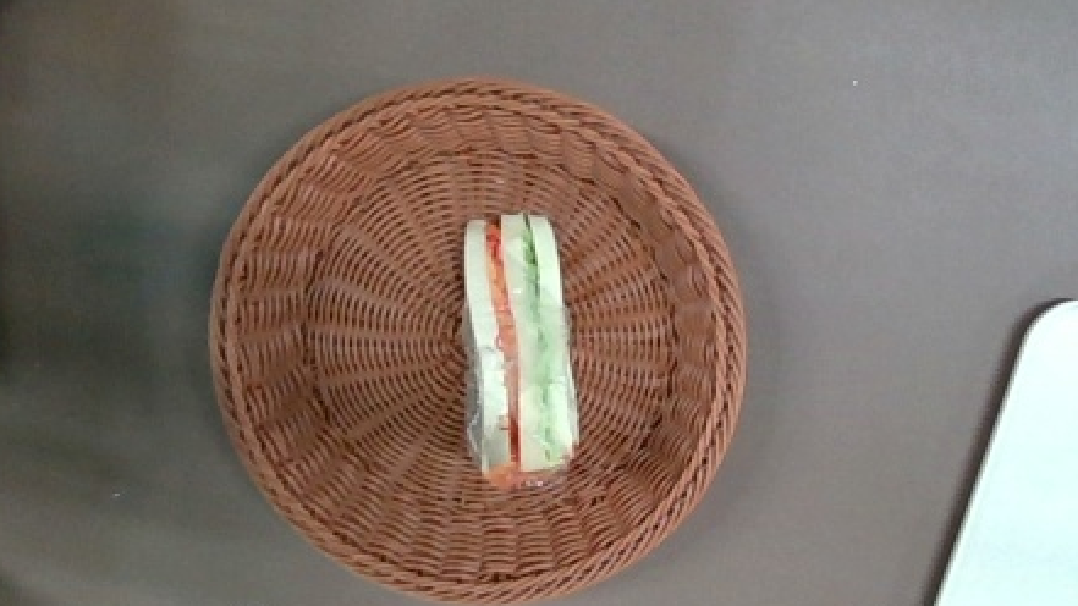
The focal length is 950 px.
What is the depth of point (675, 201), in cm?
50.2
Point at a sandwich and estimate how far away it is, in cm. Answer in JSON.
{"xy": [524, 343], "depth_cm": 48.6}
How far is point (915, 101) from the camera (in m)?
0.545
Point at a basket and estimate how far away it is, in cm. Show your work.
Location: (323, 458)
Opposite edges: (211, 343), (746, 343)
Apparent span = 746 − 211 = 535 px
True span ≈ 29.5 cm
Distance = focal length × true span ÷ apparent span = 950 × 29.5 ÷ 535 = 52.4 cm
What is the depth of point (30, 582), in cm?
60.0
